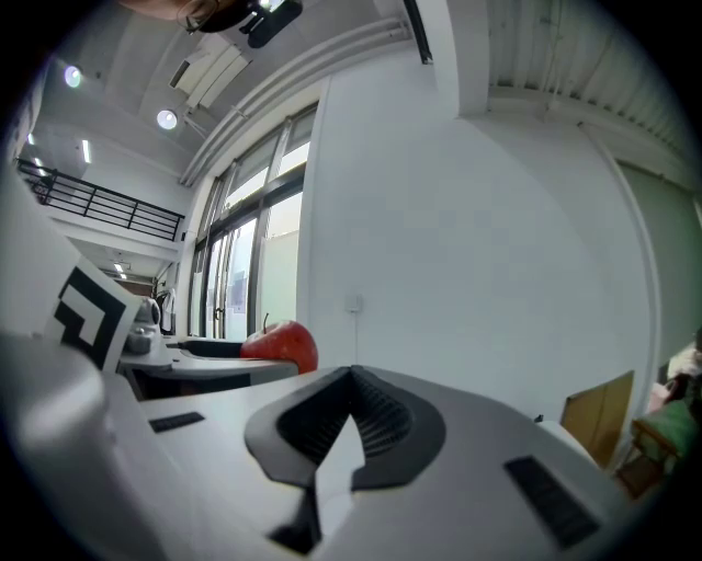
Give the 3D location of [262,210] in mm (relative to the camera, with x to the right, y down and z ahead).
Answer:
(-1060, -839, 1729)

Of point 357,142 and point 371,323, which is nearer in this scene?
point 371,323

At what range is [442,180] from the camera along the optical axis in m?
0.71

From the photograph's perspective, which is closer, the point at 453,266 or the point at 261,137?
the point at 453,266

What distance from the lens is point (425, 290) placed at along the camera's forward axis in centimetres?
68.7

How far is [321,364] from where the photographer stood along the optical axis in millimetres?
843

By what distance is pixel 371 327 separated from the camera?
76.3 centimetres

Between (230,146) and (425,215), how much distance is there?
4206mm

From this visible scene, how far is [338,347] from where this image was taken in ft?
2.68

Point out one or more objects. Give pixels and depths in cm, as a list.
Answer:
- apple [284, 345]: 13.3 cm

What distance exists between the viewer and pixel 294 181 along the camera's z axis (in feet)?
5.10

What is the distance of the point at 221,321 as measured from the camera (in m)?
1.85

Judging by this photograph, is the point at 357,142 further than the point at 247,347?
Yes

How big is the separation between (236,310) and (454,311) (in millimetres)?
2157

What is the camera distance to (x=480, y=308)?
0.58 meters

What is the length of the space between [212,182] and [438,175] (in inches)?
195.00

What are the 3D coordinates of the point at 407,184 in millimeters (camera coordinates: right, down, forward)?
(292, -518, 784)

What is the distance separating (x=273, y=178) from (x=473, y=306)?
2.45 metres
